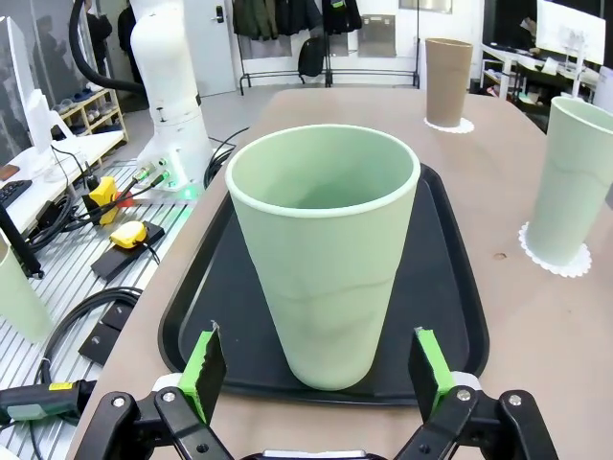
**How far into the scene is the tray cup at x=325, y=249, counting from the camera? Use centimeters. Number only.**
13.2

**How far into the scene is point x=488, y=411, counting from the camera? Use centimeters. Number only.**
8.5

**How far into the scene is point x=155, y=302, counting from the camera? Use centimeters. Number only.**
30.8

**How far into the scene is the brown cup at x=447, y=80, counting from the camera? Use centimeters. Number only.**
51.3

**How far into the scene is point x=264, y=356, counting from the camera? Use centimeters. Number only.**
25.6

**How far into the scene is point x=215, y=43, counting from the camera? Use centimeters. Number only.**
348.4

